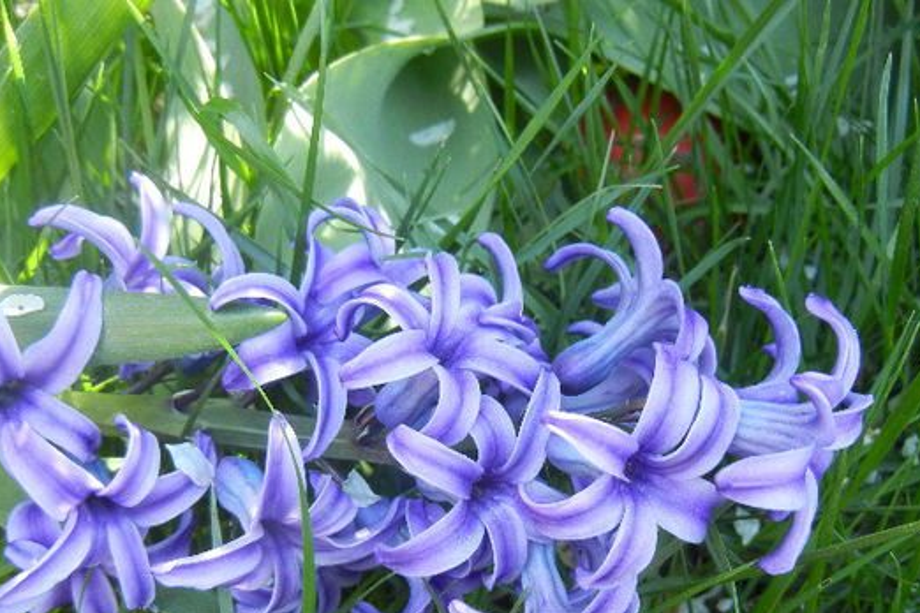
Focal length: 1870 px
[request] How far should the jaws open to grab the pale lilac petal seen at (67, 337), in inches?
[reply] 0.3 inches
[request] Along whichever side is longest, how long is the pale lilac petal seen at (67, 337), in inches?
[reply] 0.7 inches
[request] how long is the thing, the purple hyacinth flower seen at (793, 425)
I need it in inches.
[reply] 1.6 inches
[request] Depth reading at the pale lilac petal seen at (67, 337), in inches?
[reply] 10.2 inches
